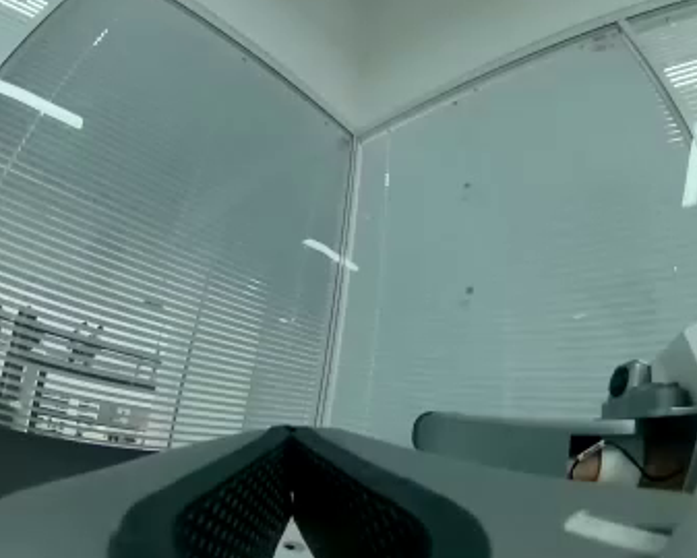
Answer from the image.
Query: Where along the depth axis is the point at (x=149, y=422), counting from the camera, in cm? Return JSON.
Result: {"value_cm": 61.7}
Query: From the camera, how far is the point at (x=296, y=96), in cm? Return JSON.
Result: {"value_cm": 113.5}
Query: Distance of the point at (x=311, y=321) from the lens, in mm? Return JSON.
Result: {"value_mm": 1057}
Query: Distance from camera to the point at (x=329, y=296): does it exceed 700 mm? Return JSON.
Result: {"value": true}
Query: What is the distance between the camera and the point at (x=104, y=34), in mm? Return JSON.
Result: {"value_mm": 575}
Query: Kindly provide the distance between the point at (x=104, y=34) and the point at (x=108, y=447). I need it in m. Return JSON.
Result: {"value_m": 1.108}
